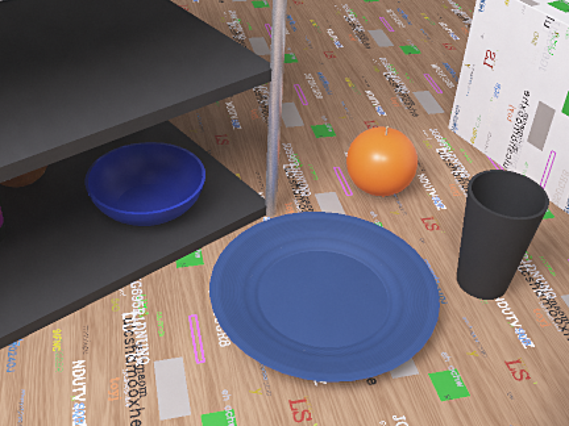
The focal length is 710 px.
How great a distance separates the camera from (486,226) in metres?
0.610

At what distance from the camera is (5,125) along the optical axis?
1.799ft

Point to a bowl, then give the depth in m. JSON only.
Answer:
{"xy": [145, 183], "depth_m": 0.755}

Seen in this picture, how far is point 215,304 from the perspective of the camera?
630 mm

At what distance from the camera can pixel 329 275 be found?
2.235 ft

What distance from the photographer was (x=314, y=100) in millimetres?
933

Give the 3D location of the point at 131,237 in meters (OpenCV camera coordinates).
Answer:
(-0.151, 0.024, 0.697)

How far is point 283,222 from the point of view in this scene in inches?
28.32

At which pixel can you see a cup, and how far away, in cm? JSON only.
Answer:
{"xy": [495, 233], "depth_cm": 60.9}

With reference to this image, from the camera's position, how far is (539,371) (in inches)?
24.04

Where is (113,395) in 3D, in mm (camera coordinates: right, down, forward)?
(-136, 145, 575)

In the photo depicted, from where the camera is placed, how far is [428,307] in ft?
2.102
